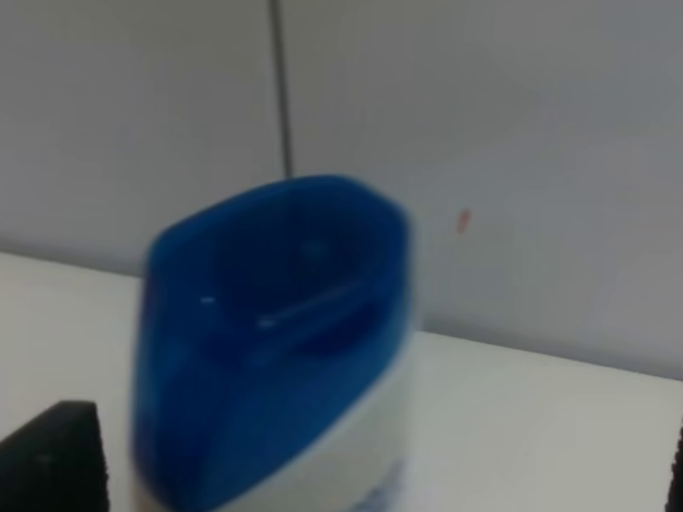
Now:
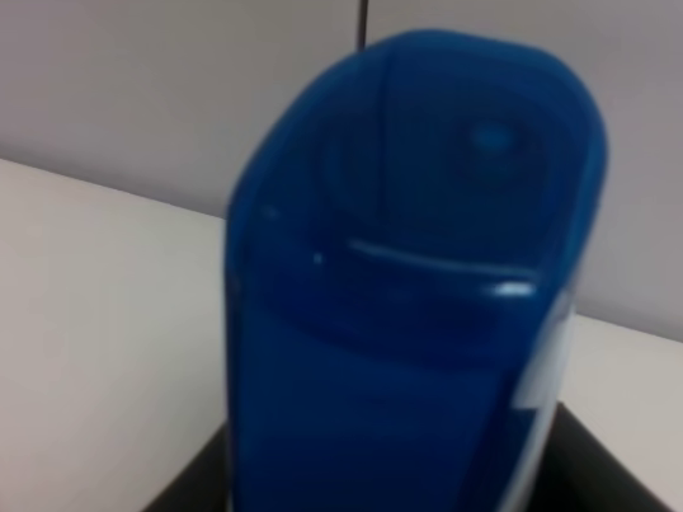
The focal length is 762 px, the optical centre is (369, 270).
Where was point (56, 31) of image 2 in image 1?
[44, 134]
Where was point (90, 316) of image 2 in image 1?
[86, 379]
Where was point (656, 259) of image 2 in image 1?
[573, 291]
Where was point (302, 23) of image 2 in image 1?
[252, 115]
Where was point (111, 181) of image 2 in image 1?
[99, 257]
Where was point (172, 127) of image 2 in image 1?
[149, 208]
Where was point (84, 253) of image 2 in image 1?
[79, 324]
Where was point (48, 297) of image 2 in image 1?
[49, 365]
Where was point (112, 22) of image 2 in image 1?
[91, 124]
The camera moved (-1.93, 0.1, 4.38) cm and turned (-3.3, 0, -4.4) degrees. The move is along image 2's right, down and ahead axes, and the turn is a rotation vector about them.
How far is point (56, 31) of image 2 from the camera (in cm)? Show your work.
Match in image 1: (44, 134)
Lens distortion: small
Without the rotation = (44, 134) rotated by (3.3, 0, 4.4) degrees = (53, 63)
Parallax in y = 63 - 31 = 32 px
Pixels from centre = 63 - 270 = -207 px
Depth = (focal length · move down - pixels from centre · move ahead) / parallax = (762 · 0.1 - (-207) · 4.38) / 32 = (76.2 - (-906.66)) / 32 = 982.86 / 32 = 30.7 cm
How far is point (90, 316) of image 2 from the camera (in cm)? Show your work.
Match in image 1: (86, 379)
Lens distortion: small
Without the rotation = (86, 379) rotated by (3.3, 0, 4.4) degrees = (82, 313)
Parallax in x = 82 - 90 = -8 px, too small to triangulate
Depth ≈ 28.9 cm
